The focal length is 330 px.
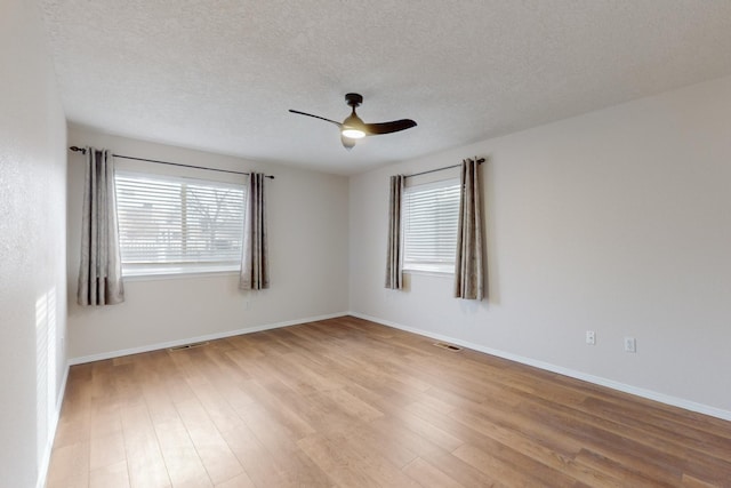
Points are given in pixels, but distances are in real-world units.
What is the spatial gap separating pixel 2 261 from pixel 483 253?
3898 millimetres

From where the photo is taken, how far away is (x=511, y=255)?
379 centimetres

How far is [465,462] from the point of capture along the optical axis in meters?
1.99

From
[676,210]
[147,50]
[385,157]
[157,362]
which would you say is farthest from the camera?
[385,157]

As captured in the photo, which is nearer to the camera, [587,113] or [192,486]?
[192,486]

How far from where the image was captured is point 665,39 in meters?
2.05

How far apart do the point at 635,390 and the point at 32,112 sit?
4.61 metres

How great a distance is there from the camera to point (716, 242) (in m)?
2.54

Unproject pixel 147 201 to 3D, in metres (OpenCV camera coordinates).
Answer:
(-2.67, -0.52, 4.08)

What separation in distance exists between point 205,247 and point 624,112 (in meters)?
4.93

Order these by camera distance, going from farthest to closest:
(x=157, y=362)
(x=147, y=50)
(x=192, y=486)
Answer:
(x=157, y=362), (x=147, y=50), (x=192, y=486)

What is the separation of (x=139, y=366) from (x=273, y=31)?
3.52m

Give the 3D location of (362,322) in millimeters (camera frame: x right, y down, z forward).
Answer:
(-47, 1300, 5477)

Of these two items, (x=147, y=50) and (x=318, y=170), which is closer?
(x=147, y=50)

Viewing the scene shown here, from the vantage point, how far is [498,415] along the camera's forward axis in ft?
8.32

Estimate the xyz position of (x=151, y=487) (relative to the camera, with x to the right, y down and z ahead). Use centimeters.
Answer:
(-115, 131, 179)

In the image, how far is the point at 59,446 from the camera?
2141 mm

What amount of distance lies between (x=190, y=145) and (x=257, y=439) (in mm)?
3567

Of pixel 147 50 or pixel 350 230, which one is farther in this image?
pixel 350 230

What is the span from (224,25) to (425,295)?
3.83 metres

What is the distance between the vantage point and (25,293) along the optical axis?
150 centimetres

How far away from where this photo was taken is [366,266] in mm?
5777

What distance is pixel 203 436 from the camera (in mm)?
2270
